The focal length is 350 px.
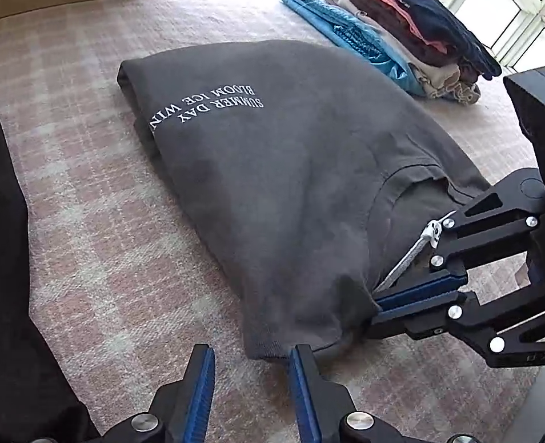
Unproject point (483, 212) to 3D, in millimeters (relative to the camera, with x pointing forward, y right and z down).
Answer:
(182, 126, -9)

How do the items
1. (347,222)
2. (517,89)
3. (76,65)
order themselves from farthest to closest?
1. (76,65)
2. (347,222)
3. (517,89)

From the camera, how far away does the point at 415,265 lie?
0.203 meters

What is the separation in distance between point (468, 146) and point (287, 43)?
293 mm

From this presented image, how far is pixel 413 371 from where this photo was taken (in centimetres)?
19.3

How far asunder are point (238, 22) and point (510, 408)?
0.501 metres

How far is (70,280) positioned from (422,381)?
21.4 cm

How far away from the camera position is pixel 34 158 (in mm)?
185

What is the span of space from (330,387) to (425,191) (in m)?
0.209

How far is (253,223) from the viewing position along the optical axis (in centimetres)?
17.0

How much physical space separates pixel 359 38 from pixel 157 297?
447 millimetres

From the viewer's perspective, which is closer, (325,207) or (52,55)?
(325,207)

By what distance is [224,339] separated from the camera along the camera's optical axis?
0.166 m

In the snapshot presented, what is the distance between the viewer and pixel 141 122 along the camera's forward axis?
0.232 m

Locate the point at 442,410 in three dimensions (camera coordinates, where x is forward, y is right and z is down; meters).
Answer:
(0.184, 0.113, 0.118)

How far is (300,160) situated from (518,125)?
79.2 cm

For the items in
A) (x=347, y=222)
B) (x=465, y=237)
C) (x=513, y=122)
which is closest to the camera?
(x=465, y=237)

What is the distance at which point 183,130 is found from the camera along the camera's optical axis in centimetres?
19.6

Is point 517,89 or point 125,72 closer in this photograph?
point 517,89

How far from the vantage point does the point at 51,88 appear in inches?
8.90

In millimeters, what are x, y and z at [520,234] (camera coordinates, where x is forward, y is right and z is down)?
(154, 134, 3)

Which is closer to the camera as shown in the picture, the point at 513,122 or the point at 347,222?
the point at 347,222

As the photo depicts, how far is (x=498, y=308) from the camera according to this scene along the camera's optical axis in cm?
13.5
